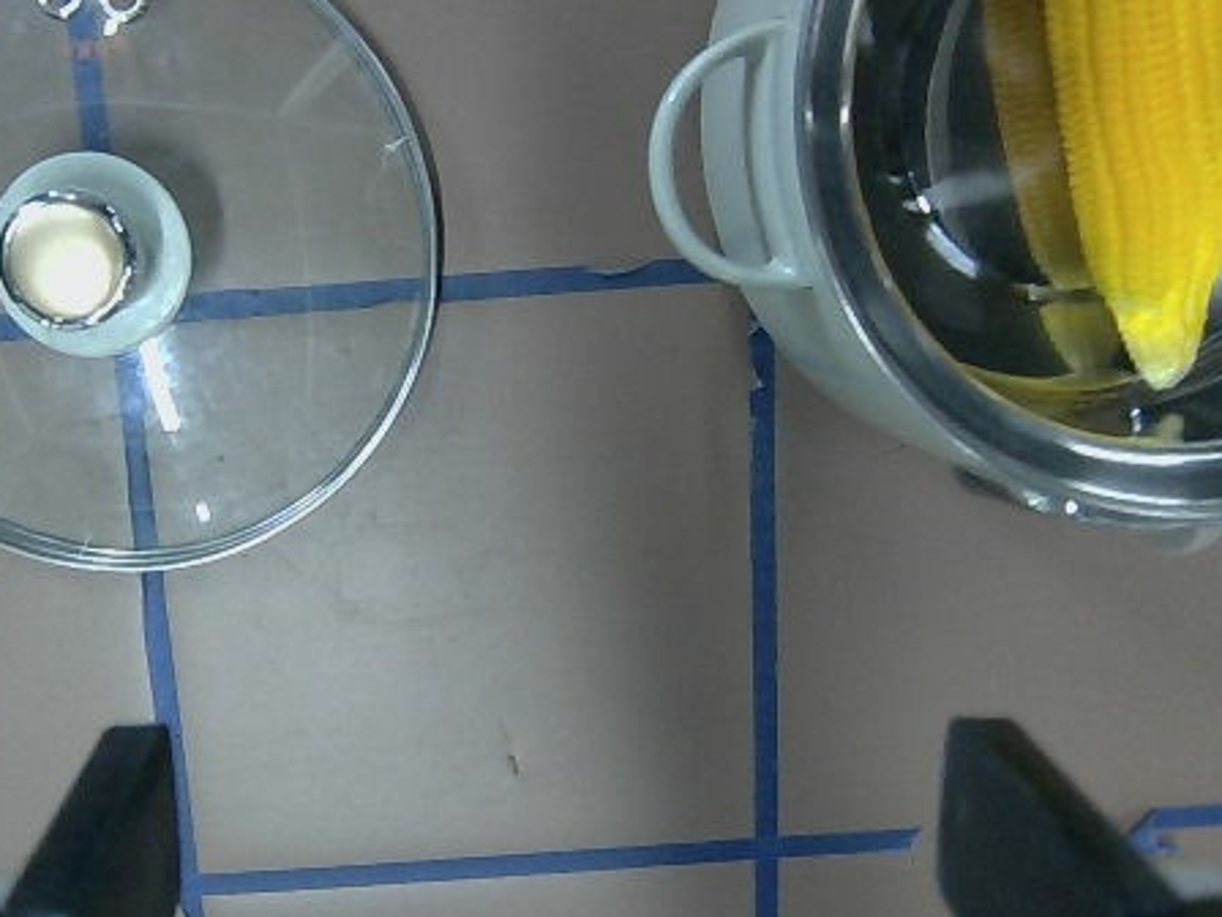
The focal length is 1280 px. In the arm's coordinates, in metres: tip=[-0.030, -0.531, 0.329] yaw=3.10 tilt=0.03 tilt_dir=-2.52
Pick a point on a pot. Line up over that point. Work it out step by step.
Pot: at (819, 83)
Spot straight below the gripper: (494, 387)
Error right in the picture ~ 0.083 m
Error up in the picture ~ 0.097 m
Picture right, in the arm's axes = (cos(yaw), sin(yaw)) = (cos(3.10), sin(3.10)) = (-0.999, 0.042)
Picture up, in the arm's axes = (-sin(yaw), cos(yaw)) = (-0.042, -0.999)
Move = error right * picture right + error up * picture up = 0.083 * (-0.999, 0.042) + 0.097 * (-0.042, -0.999) = (-0.087, -0.093) m
Goal = tip + move = (-0.030, -0.531) + (-0.087, -0.093) = (-0.117, -0.624) m
Distance to move = sqrt((-0.087)**2 + (-0.093)**2) = 0.127 m
Lined up before moving (within 0.02 m)? 0.127 >= 0.02, so no
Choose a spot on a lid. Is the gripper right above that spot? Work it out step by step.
Lid: at (110, 225)
Spot straight below the gripper: (494, 387)
Error right in the picture ~ -0.123 m
Error up in the picture ~ 0.063 m
Picture right, in the arm's axes = (cos(yaw), sin(yaw)) = (cos(3.10), sin(3.10)) = (-0.999, 0.042)
Picture up, in the arm's axes = (-sin(yaw), cos(yaw)) = (-0.042, -0.999)
Move = error right * picture right + error up * picture up = -0.123 * (-0.999, 0.042) + 0.063 * (-0.042, -0.999) = (0.120, -0.068) m
Goal = tip + move = (-0.030, -0.531) + (0.120, -0.068) = (0.090, -0.599) m
Distance to move = sqrt(0.120**2 + (-0.068)**2) = 0.138 m
Lined up (within 0.02 m)? 0.138 >= 0.02, so no
